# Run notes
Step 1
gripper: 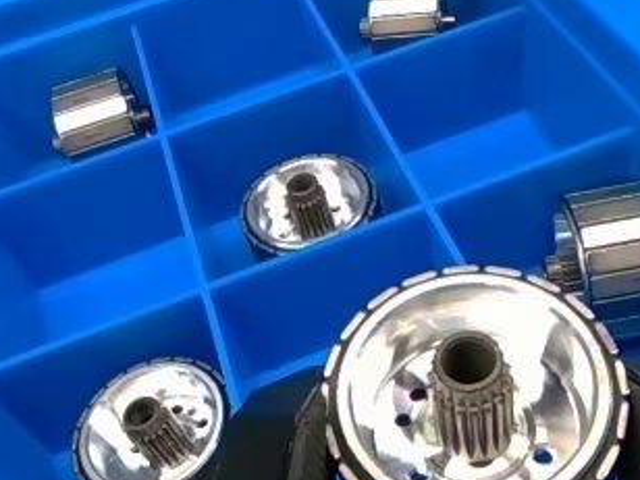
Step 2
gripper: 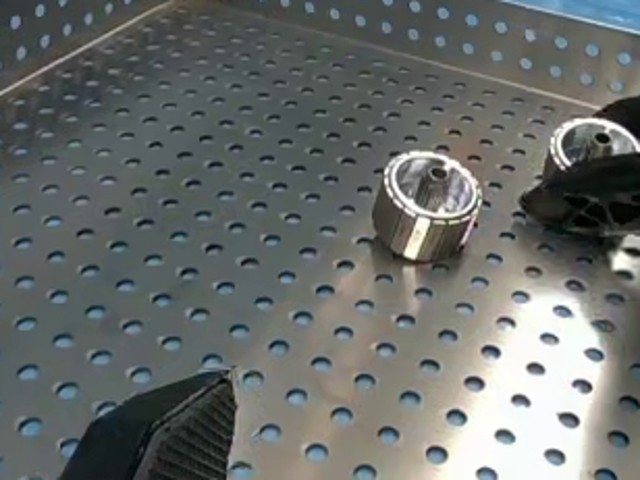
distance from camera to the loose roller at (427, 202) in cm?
About 29.4 cm from the camera.
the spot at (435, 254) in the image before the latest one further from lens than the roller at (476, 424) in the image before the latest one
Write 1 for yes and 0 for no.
1
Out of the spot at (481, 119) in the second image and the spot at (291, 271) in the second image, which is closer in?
The spot at (291, 271) in the second image, I think.
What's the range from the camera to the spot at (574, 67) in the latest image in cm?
Somewhere near 36.7 cm.
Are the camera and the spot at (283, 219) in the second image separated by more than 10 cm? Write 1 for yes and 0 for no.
1
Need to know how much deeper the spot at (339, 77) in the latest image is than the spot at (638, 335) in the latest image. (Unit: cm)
Roughly 12.8 cm farther from the camera.
